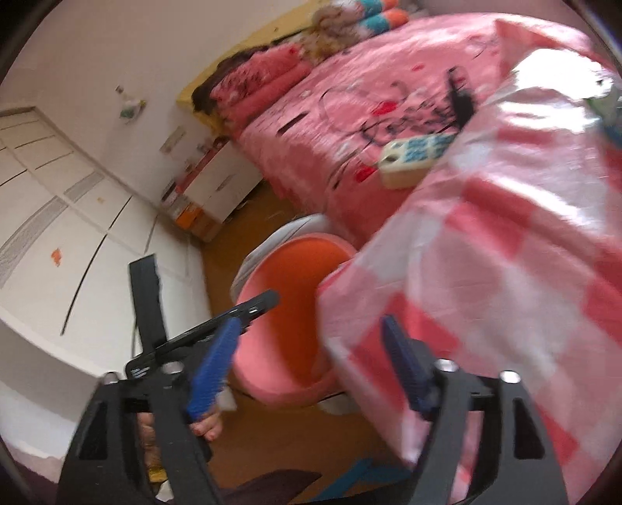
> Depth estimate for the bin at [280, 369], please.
30 centimeters
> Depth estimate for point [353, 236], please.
48 centimeters
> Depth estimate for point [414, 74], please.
50 centimeters
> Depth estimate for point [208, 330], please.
17 centimeters
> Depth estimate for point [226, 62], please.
116 centimeters
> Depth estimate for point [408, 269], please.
16 centimeters
